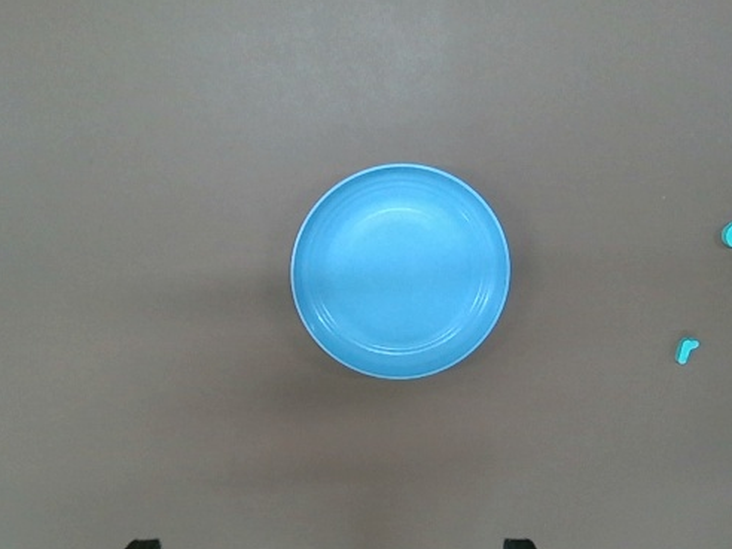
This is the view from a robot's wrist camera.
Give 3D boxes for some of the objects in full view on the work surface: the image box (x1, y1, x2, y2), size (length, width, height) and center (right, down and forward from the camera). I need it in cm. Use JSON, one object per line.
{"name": "blue plate", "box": [292, 164, 510, 379], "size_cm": [19.3, 19.2, 1.9], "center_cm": [3.1, 0.0, 53.7]}

